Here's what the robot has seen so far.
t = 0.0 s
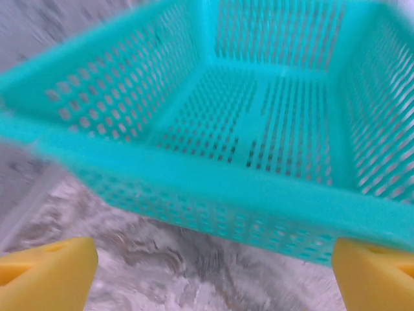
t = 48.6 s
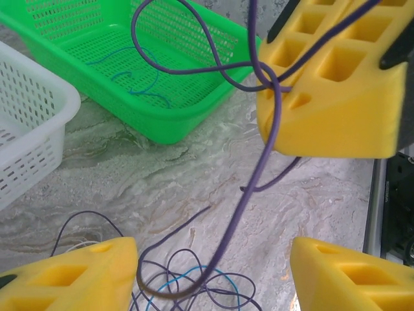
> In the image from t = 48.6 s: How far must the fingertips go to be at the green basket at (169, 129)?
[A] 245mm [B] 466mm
A
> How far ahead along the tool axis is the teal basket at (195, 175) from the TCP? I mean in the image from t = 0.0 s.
14mm
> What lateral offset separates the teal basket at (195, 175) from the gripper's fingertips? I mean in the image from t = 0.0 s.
left: 7mm
